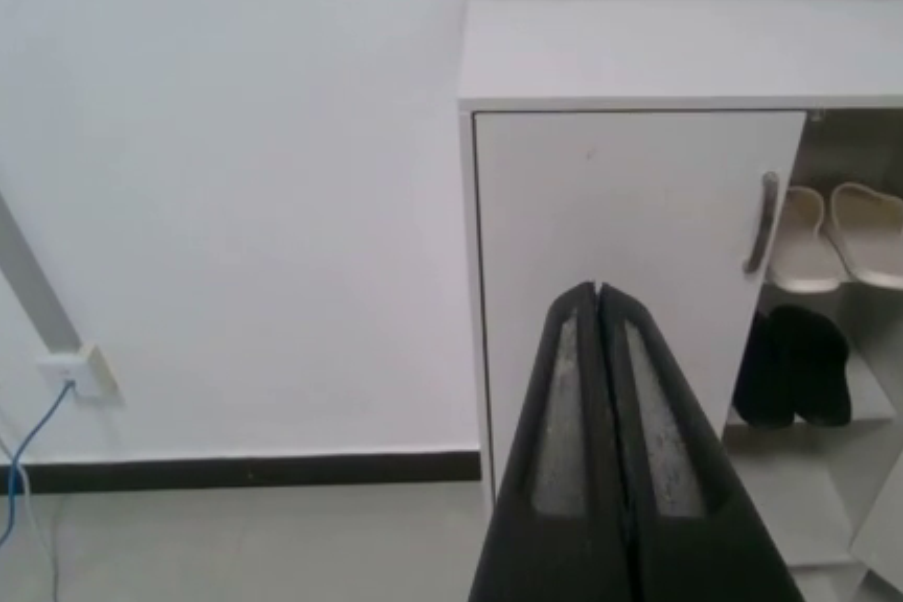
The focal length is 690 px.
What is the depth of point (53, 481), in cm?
112.3
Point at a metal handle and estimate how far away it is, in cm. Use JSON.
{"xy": [768, 178], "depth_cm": 53.3}
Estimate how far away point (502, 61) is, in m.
0.532
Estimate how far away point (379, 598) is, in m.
1.031
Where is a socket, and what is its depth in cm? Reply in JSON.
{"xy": [76, 366], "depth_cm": 94.5}
